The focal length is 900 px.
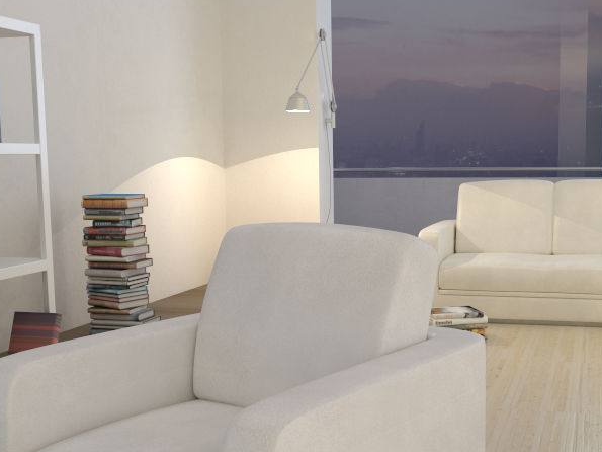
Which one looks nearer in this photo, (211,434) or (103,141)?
(211,434)

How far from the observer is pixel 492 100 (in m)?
14.2

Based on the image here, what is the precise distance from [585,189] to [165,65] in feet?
9.20

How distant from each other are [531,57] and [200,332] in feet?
42.4

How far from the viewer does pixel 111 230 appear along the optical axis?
14.3 feet

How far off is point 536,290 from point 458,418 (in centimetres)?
337

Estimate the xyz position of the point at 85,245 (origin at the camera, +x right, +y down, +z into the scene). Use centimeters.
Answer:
(-104, 10, 443)

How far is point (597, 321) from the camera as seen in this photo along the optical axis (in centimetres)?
521

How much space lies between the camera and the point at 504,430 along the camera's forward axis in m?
3.32

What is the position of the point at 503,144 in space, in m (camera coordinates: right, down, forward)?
(3.25, -1.31, 14.29)

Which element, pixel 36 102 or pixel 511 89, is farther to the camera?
pixel 511 89

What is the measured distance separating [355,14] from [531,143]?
3.66 m

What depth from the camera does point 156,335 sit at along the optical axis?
240 centimetres

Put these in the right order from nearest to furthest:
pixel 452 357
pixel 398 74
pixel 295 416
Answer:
pixel 295 416
pixel 452 357
pixel 398 74

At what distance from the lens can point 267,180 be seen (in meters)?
6.41

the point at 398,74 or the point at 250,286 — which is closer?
the point at 250,286

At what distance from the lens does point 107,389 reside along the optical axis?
7.47 feet

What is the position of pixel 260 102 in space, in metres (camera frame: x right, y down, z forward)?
(-0.28, -0.86, 6.39)

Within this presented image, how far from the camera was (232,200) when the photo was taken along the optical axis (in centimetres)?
651

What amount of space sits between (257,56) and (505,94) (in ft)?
28.5

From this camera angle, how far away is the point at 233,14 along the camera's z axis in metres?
6.40

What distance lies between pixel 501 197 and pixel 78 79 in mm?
2819

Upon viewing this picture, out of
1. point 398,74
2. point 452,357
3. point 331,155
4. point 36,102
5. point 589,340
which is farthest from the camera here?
point 398,74
